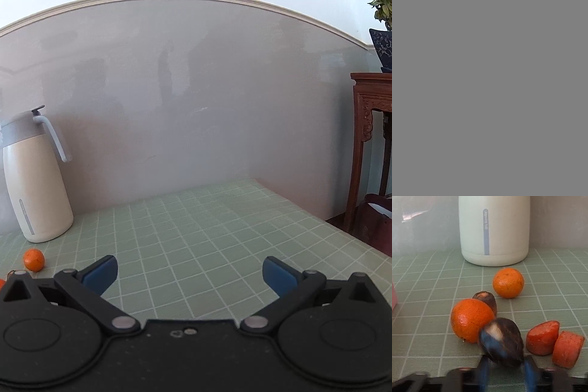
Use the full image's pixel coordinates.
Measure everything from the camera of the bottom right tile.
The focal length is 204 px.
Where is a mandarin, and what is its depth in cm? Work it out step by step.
Position in the image: (472, 320)
Edge pixels: (457, 336), (481, 301)
Apparent size = sqrt((481 - 457)^2 + (336 - 301)^2) = 42 px
Actual size: about 3.9 cm
Distance from the camera = focal length * actual size / apparent size = 204 * 3.9 / 42 = 18.9 cm
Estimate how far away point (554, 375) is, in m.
0.095
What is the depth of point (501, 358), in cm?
13.8
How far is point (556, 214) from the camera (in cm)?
41.7
